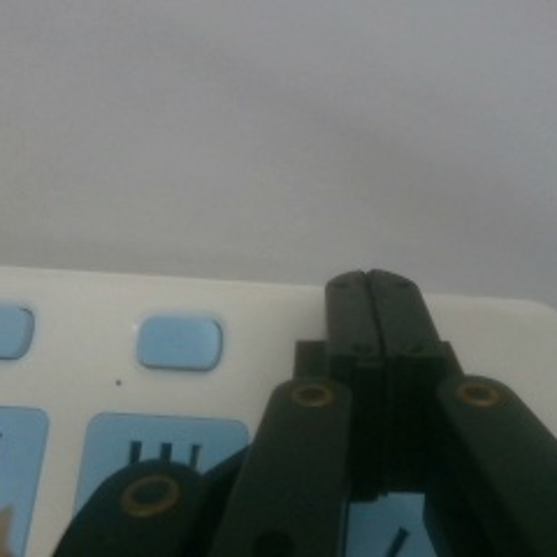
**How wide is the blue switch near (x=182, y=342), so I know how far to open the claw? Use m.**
0.012 m

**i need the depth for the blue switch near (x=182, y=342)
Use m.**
0.111 m

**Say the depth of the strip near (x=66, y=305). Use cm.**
11.3 cm

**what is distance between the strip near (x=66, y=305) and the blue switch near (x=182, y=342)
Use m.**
0.028 m

